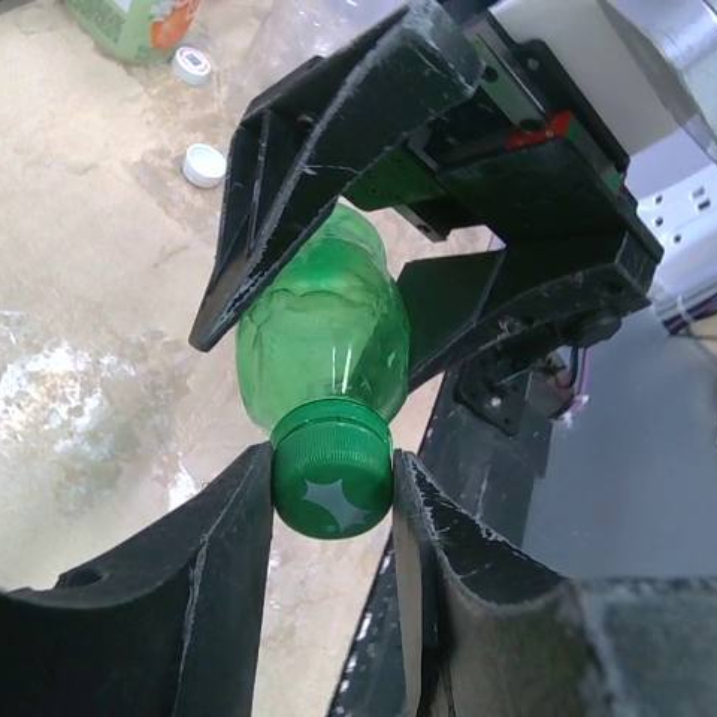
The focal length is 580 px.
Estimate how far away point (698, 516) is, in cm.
63.3
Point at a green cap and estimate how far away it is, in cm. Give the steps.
Pixel: (332, 478)
Endpoints: (332, 399), (332, 538)
Size in pixels = 538 - 399 = 139 px
Actual size ~ 3.4 cm
Distance from the camera = focal length * actual size / size in pixels = 580 * 3.4 / 139 = 14.2 cm
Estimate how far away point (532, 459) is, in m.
0.517
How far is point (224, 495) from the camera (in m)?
0.107
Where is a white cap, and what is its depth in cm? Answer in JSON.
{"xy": [206, 165], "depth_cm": 43.5}
